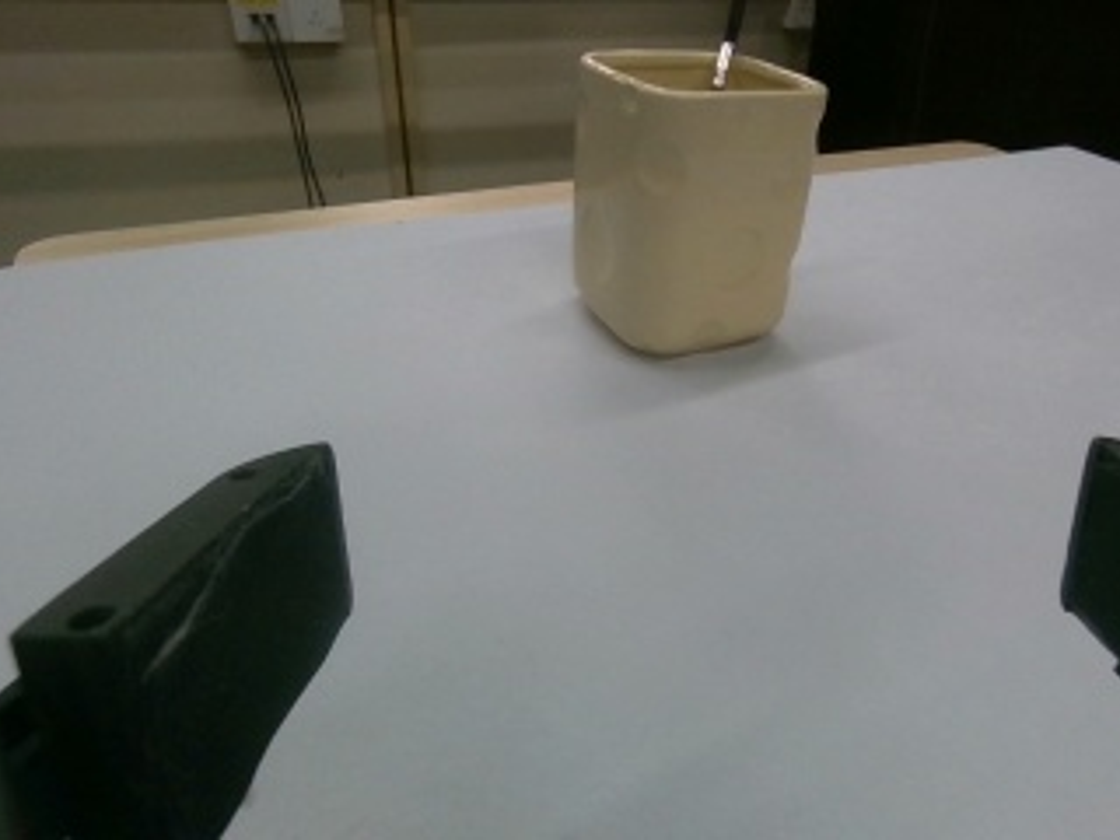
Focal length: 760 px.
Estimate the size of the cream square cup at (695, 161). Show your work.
Real size ≈ 13.5 cm
Opposite edges: (680, 351), (705, 54)
Apparent size = √((705 - 680)² + (351 - 54)²) = 298 px
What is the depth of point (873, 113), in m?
1.48
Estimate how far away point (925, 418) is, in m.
0.30
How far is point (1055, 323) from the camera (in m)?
0.38
